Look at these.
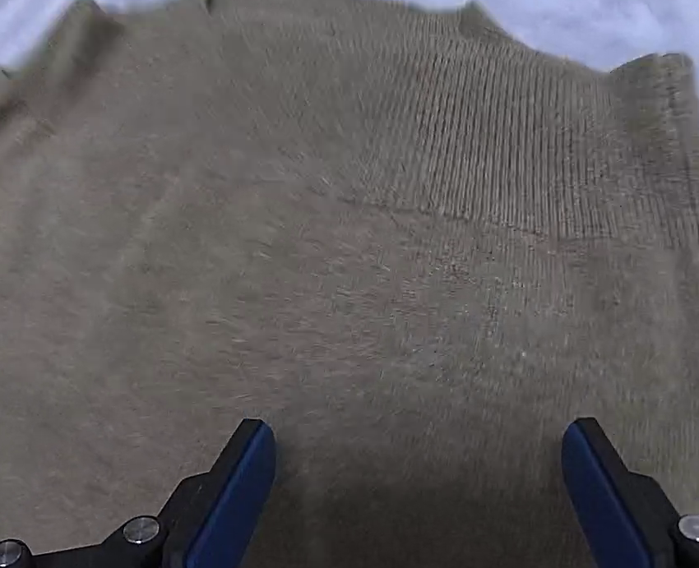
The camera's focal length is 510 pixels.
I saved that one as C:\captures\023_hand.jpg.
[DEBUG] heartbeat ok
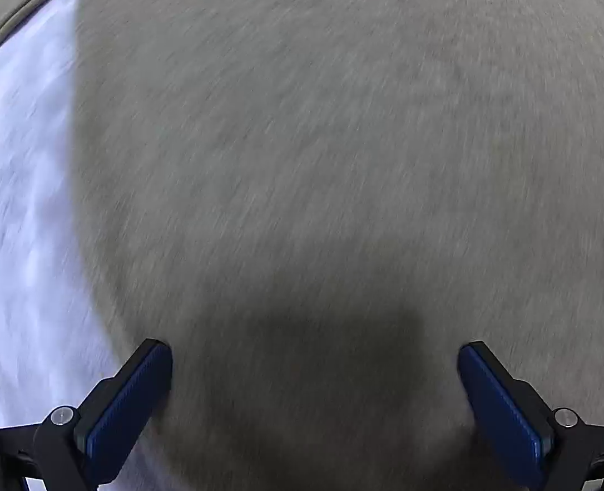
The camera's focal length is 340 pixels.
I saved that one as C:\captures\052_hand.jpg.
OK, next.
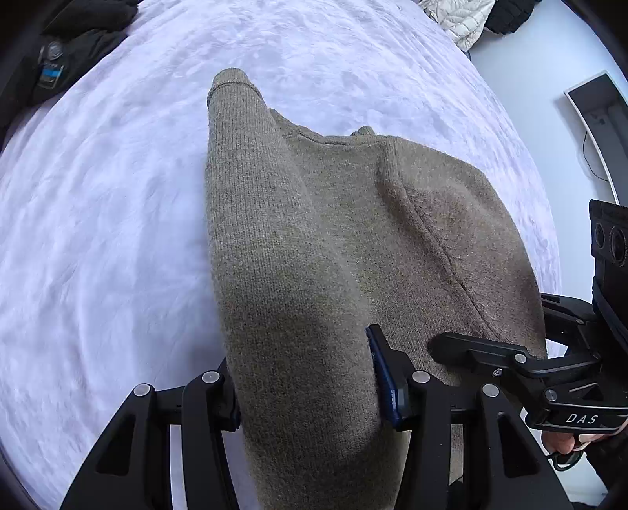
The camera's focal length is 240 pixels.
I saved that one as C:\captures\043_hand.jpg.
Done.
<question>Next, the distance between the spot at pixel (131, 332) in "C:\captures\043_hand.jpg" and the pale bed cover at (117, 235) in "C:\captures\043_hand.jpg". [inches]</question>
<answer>~3.2 in</answer>
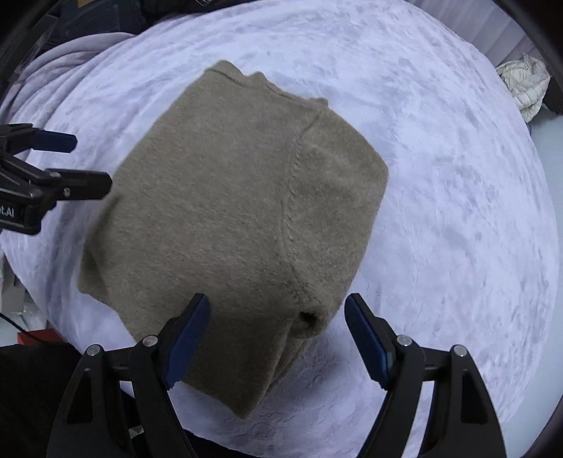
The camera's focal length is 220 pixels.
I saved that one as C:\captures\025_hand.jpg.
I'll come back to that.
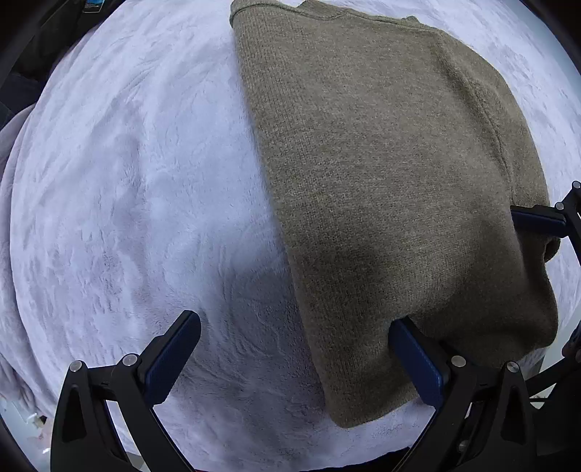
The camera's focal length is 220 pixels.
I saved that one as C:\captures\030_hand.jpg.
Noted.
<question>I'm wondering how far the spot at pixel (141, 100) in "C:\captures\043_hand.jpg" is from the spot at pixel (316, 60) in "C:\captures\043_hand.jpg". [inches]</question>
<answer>~9.4 in</answer>
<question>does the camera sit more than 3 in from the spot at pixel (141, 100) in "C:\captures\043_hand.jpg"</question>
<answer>yes</answer>
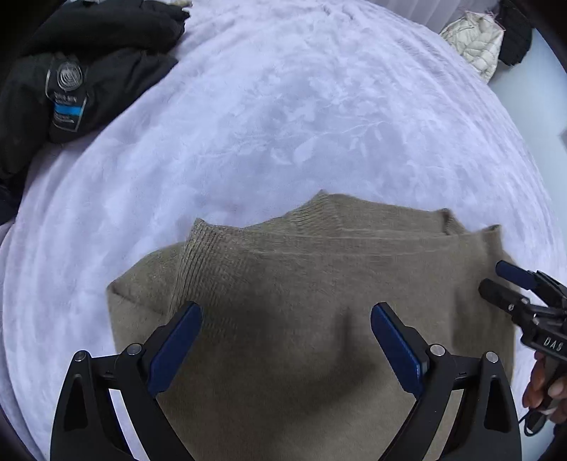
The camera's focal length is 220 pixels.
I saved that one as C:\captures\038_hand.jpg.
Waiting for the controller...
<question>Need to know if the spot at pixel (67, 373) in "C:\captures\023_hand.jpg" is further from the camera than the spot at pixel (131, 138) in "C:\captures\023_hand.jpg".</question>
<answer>no</answer>
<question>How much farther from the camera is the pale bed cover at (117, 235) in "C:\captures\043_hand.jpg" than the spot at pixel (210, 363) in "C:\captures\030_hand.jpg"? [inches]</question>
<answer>1.9 in</answer>
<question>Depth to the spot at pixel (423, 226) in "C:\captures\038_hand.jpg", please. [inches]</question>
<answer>~6.6 in</answer>
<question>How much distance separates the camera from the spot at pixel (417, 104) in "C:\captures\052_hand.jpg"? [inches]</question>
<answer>~5.4 in</answer>
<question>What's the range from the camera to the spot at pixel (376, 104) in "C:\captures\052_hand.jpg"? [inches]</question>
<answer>~5.4 in</answer>
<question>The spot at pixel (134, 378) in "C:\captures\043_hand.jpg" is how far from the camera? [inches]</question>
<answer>~5.3 in</answer>
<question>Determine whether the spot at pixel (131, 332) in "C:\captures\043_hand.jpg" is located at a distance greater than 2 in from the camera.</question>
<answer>yes</answer>
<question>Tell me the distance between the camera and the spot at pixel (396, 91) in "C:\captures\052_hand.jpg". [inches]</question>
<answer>~5.5 in</answer>
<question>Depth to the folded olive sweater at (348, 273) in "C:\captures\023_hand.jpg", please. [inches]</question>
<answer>~6.5 in</answer>
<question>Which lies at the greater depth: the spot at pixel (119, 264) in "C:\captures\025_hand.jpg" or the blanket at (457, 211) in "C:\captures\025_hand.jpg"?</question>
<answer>the blanket at (457, 211) in "C:\captures\025_hand.jpg"</answer>
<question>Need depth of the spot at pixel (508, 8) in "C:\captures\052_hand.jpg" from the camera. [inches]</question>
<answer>~6.1 in</answer>
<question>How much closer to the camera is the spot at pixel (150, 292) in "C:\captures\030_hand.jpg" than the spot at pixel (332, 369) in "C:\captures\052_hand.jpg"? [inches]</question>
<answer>0.8 in</answer>
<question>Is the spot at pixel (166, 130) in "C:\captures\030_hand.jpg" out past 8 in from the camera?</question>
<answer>no</answer>
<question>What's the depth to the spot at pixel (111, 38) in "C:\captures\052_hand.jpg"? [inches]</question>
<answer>~6.0 in</answer>
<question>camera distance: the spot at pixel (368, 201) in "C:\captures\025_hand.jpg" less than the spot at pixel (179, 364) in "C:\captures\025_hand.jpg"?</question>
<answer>no</answer>
